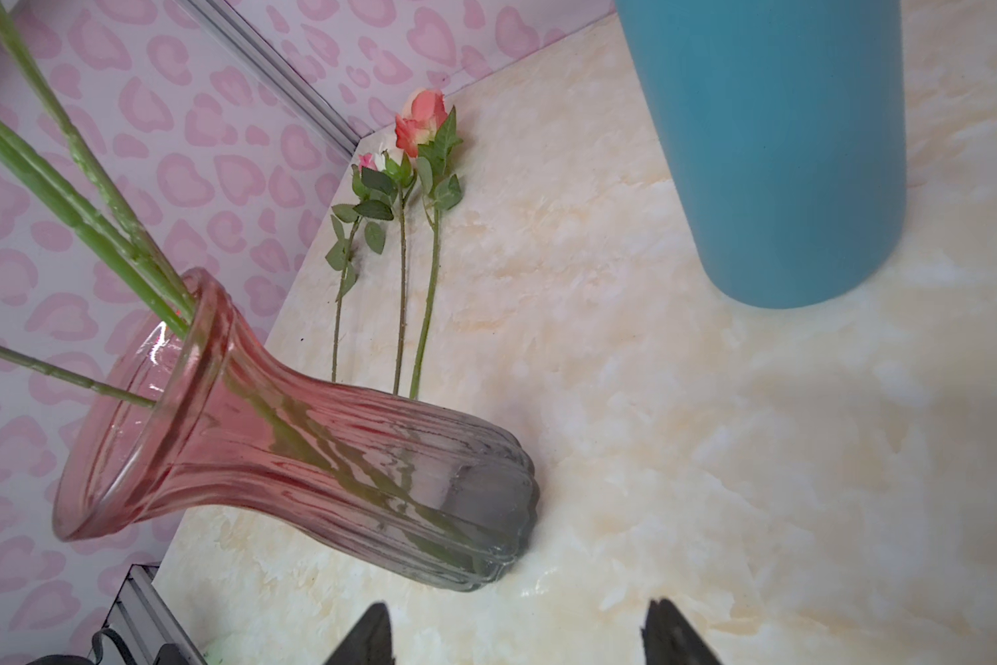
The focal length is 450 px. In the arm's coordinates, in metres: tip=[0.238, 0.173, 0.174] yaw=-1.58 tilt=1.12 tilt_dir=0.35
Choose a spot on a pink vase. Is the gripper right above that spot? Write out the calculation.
Pink vase: pixel (397, 479)
Going straight down, the gripper lands at: (716, 640)
Offset right in the picture ≈ -0.113 m
Offset up in the picture ≈ 0.067 m
Picture right, in the arm's axes = (cos(yaw), sin(yaw)) = (cos(-1.58), sin(-1.58)) = (-0.009, -1.000)
Picture up, in the arm's axes = (-sin(yaw), cos(yaw)) = (1.000, -0.009)
Move = offset right × picture right + offset up × picture up = -0.113 × (-0.009, -1.000) + 0.067 × (1.000, -0.009) = (0.068, 0.112) m
Goal = tip + move = (0.238, 0.173) + (0.068, 0.112) = (0.306, 0.285) m
Length of the move = √(0.068² + 0.112²) = 0.131 m
Lined up (within 0.02 m)? 0.131 ≥ 0.02, so no
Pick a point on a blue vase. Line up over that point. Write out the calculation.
Blue vase: pixel (765, 56)
Going straight down, the gripper lands at: (716, 640)
Offset right in the picture ≈ 0.086 m
Offset up in the picture ≈ 0.148 m
Picture right, in the arm's axes = (cos(yaw), sin(yaw)) = (cos(-1.58), sin(-1.58)) = (-0.009, -1.000)
Picture up, in the arm's axes = (-sin(yaw), cos(yaw)) = (1.000, -0.009)
Move = offset right × picture right + offset up × picture up = 0.086 × (-0.009, -1.000) + 0.148 × (1.000, -0.009) = (0.147, -0.087) m
Goal = tip + move = (0.238, 0.173) + (0.147, -0.087) = (0.385, 0.086) m
Length of the move = √(0.147² + (-0.087)²) = 0.171 m
Lined up to begin with (within 0.02 m)? 0.171 ≥ 0.02, so no
